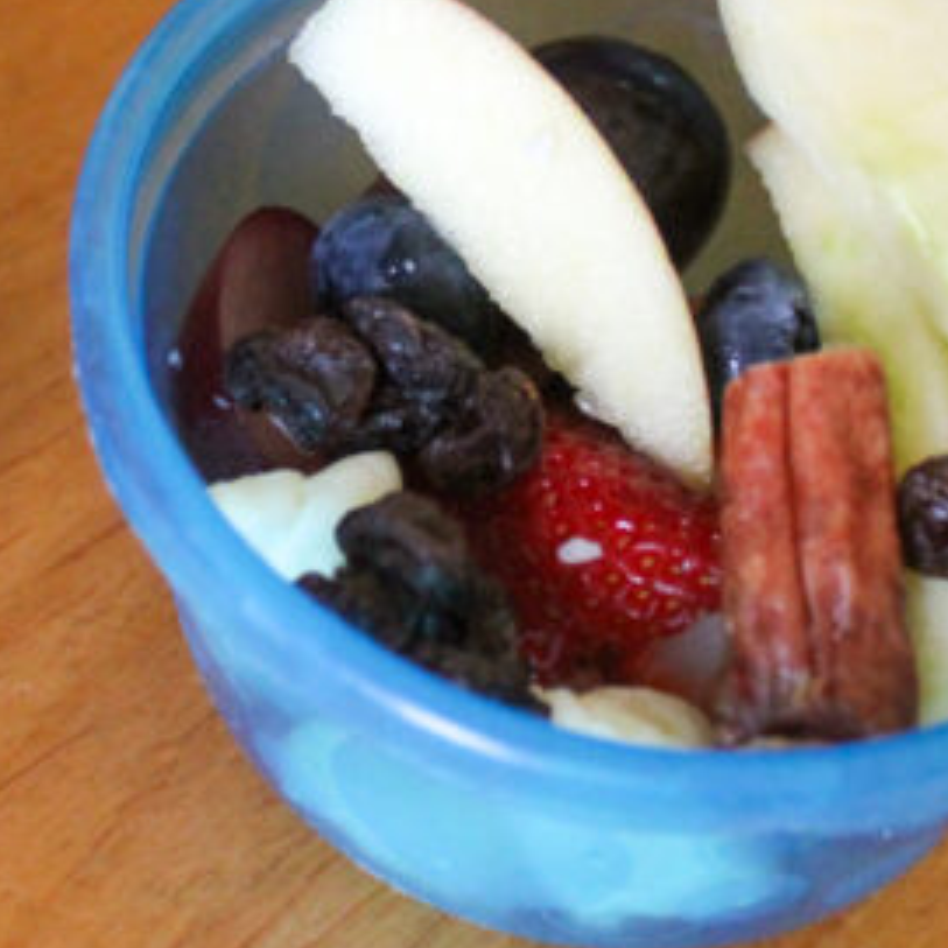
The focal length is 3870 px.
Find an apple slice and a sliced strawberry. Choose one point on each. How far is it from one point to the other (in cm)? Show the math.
Apple slice: at (925, 425), depth ≈ 33.8 cm
Sliced strawberry: at (596, 554), depth ≈ 33.1 cm
Offset in the image plane ≈ 3.1 cm
Depth offset = 33.8 - 33.1 = 0.7 cm
Distance = √(offset in the image plane² + depth offset²) = √(3.1² + 0.7²) = 3.2 cm
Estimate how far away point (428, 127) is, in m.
0.35
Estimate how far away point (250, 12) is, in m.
0.35
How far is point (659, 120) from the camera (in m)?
0.36
